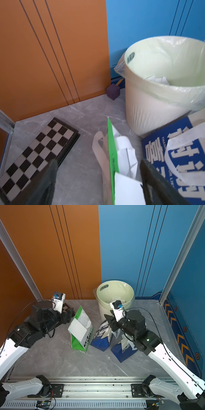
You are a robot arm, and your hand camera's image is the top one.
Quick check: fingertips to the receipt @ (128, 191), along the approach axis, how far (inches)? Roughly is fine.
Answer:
Approximately 2 inches.
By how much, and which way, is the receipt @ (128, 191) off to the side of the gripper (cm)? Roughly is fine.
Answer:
5 centimetres right.
